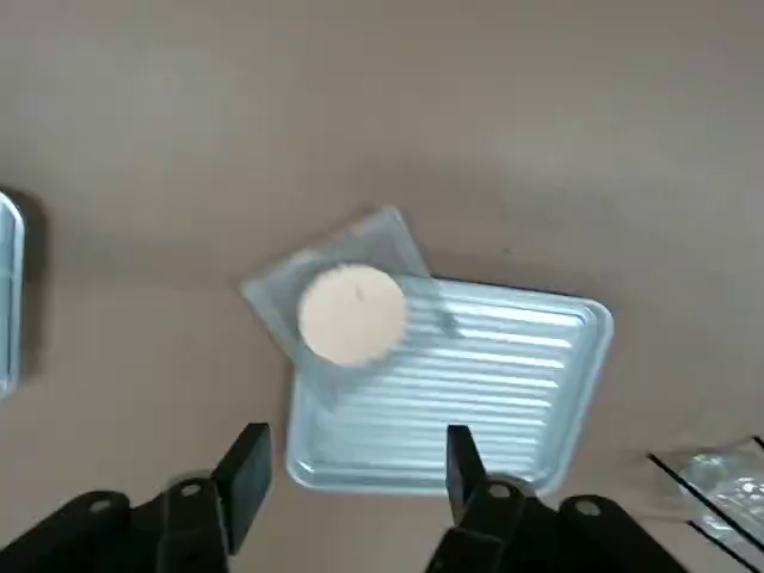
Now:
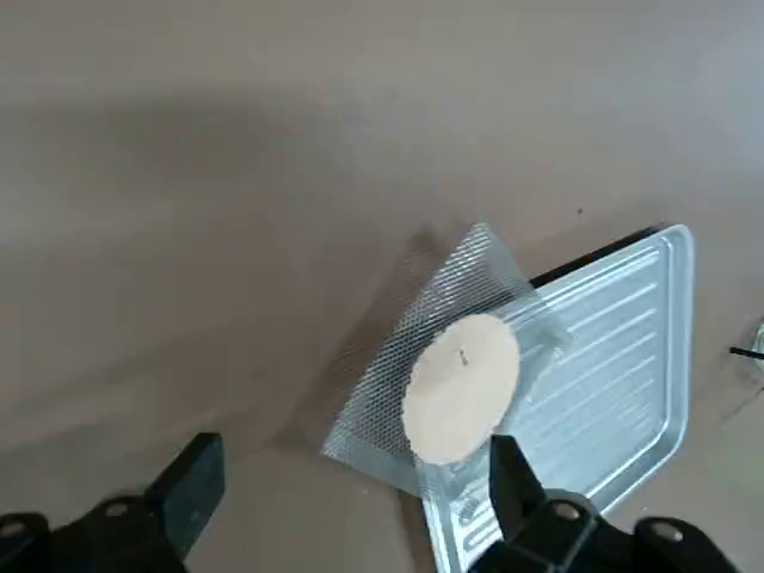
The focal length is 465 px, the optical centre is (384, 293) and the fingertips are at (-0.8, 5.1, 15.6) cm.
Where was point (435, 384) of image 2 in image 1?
[332, 298]
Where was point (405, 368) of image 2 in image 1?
[313, 273]
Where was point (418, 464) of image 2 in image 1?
[300, 342]
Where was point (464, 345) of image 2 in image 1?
[363, 287]
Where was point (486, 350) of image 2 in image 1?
[379, 300]
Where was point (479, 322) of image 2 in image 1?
[378, 277]
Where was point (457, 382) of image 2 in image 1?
[349, 308]
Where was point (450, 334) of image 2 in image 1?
[353, 271]
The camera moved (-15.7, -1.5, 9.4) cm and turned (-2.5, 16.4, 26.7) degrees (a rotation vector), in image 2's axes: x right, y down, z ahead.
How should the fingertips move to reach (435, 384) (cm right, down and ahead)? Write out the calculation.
In image 1: (332, 298)
Lens distortion: small
Without the rotation = (332, 298) rotated by (2.5, -16.4, -26.7) degrees = (198, 335)
Disparity in x = 198 - 435 = -237 px
Pixels from centre = 198 - 384 = -186 px
Depth = (focal length * move right - pixels from centre * move ahead) / disparity = (465 * (-15.7) - (-186) * 9.4) / (-237) = (-7300.5 - (-1748.4)) / (-237) = -5552.1 / (-237) = 23.4 cm
Right of the camera = (x - centre x) * depth / focal length = (435 - 384) * 23.4 / 465 = 2.6 cm
Down from the camera = (y - centre y) * depth / focal length = (384 - 293) * 23.4 / 465 = 4.6 cm
Offset = (right, down, depth) - fingertips = (2.6, 4.6, 23.4) - (-0.8, 5.1, 15.6) = (3.4, -0.5, 7.8) cm
Between the fingers? no
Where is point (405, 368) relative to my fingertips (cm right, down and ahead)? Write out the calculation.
In image 1: (313, 273)
Lens distortion: small
Without the rotation = (313, 273) rotated by (2.5, -16.4, -26.7) degrees = (165, 320)
Disparity in x = 165 - 405 = -240 px
Pixels from centre = 165 - 384 = -219 px
Depth = (focal length * move right - pixels from centre * move ahead) / disparity = (465 * (-15.7) - (-219) * 9.4) / (-240) = (-7300.5 - (-2058.6)) / (-240) = -5241.9 / (-240) = 21.8 cm
Right of the camera = (x - centre x) * depth / focal length = (405 - 384) * 21.8 / 465 = 1.0 cm
Down from the camera = (y - centre y) * depth / focal length = (368 - 293) * 21.8 / 465 = 3.5 cm
Offset = (right, down, depth) - fingertips = (1.0, 3.5, 21.8) - (-0.8, 5.1, 15.6) = (1.8, -1.6, 6.2) cm
Between the fingers? no
